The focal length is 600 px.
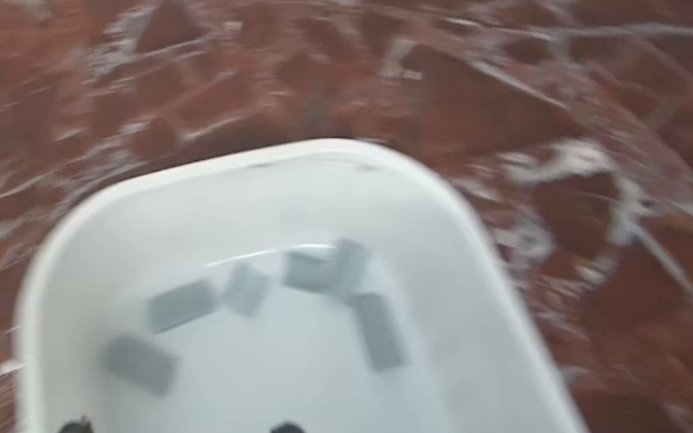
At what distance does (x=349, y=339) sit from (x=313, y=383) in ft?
0.076

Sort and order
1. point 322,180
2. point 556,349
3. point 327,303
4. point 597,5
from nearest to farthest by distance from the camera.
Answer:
point 322,180 → point 327,303 → point 556,349 → point 597,5

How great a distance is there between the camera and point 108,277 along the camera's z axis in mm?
238

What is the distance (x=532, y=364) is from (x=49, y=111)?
0.239 meters

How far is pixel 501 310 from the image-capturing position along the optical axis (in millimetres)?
243

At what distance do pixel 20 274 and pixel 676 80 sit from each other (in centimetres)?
34.8

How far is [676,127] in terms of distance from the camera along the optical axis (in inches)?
14.09

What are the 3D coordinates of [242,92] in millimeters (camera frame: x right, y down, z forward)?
(-56, -62, 318)

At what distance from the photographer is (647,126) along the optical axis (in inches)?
13.97

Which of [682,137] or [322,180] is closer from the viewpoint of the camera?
[322,180]

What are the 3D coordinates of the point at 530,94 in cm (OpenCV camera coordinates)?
(9.1, -6.2, 35.0)

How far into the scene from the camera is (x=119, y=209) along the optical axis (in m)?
0.212

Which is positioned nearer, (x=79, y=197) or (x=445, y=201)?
(x=445, y=201)

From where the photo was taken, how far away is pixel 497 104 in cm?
34.4

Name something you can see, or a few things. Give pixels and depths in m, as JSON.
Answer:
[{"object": "white tray", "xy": [264, 154], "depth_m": 0.230}]

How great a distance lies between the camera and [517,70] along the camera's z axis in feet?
1.167

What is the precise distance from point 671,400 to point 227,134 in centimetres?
20.8

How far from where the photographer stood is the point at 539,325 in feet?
0.979
